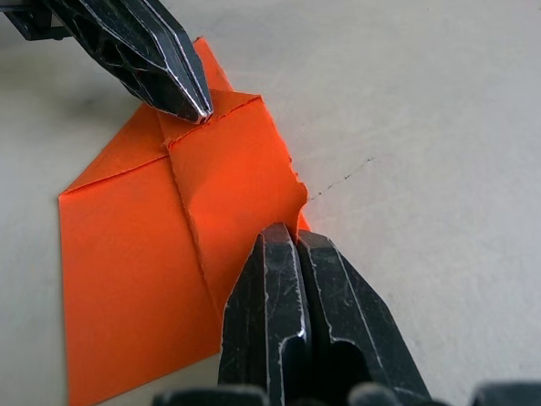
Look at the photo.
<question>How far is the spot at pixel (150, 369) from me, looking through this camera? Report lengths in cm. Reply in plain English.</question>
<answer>Looking through the camera, the spot at pixel (150, 369) is about 9.3 centimetres away.</answer>
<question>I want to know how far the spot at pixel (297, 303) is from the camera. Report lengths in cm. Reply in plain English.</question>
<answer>In camera coordinates, the spot at pixel (297, 303) has a depth of 6.6 centimetres.</answer>
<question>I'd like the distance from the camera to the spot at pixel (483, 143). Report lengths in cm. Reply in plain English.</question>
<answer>The camera is separated from the spot at pixel (483, 143) by 12.6 centimetres.</answer>
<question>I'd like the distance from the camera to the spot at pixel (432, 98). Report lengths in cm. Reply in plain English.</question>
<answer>The spot at pixel (432, 98) has a depth from the camera of 13.9 centimetres.</answer>
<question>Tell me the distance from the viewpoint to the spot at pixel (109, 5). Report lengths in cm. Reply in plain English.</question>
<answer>The camera is separated from the spot at pixel (109, 5) by 11.5 centimetres.</answer>
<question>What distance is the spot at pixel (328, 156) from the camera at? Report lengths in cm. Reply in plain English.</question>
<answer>Relative to the camera, the spot at pixel (328, 156) sits at a depth of 12.7 centimetres.</answer>
